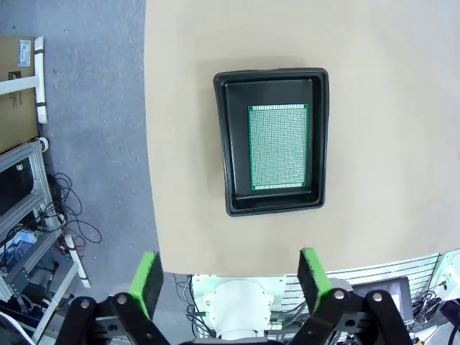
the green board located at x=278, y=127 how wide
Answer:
Something like 8.1 cm.
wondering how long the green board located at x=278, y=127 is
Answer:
I'd put the green board located at x=278, y=127 at 11.9 cm.
